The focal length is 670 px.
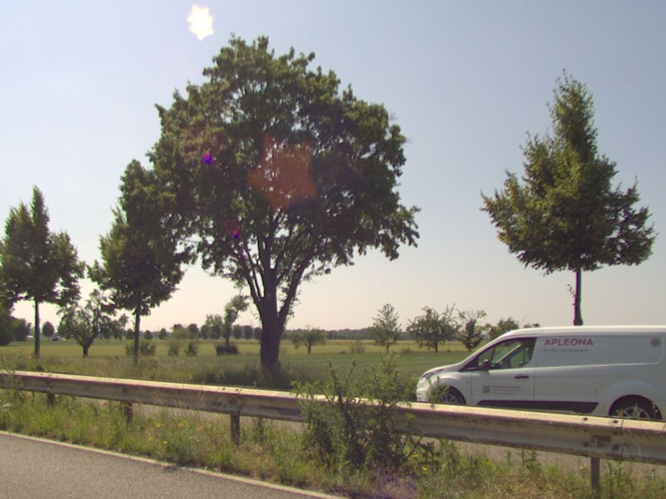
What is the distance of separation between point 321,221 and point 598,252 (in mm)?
7988

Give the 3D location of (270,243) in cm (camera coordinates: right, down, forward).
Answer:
(-238, -21, 2553)

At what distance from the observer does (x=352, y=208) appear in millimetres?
21597

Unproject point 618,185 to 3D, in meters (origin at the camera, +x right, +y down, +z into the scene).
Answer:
(7.80, -1.67, 19.84)

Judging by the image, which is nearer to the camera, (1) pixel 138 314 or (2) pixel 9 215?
(1) pixel 138 314

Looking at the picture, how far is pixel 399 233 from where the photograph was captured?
2931 cm

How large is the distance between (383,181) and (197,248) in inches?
411

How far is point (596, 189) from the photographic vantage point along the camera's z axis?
20.3 m

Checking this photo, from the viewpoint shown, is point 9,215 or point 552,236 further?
point 9,215

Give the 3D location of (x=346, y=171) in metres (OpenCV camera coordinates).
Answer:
(0.37, -2.32, 21.36)

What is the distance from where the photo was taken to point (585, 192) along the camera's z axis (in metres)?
19.8

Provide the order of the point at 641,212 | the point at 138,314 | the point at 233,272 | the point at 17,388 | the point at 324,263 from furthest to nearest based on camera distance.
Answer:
1. the point at 138,314
2. the point at 324,263
3. the point at 233,272
4. the point at 641,212
5. the point at 17,388

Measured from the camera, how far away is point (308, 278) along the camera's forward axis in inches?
1028

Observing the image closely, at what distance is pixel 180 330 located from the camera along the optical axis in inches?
2652

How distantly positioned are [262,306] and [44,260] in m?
19.0

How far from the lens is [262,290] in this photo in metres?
25.1

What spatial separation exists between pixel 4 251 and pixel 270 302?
20.8m

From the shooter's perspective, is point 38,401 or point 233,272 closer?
point 38,401

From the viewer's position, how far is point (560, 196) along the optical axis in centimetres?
1992

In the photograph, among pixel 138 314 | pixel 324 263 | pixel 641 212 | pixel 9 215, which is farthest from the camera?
pixel 9 215

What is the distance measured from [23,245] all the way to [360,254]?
20.8 metres

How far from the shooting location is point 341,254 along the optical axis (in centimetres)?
2447

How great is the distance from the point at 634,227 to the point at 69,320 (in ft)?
164
